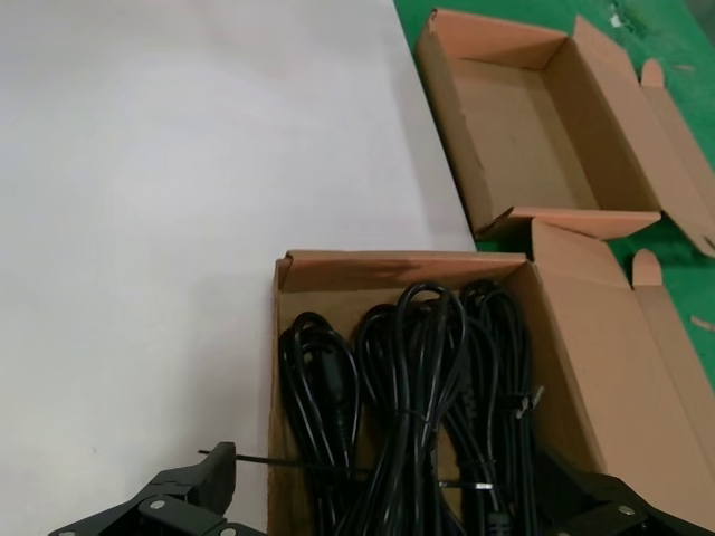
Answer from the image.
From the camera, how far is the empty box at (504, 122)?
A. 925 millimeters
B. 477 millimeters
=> B
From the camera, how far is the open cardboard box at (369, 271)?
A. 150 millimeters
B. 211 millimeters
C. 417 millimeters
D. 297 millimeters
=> D
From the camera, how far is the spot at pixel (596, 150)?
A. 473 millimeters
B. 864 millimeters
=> A
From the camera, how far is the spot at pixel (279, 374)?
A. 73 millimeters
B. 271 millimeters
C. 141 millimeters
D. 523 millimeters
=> B
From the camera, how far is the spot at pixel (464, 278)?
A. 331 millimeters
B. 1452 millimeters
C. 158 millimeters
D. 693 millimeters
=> A
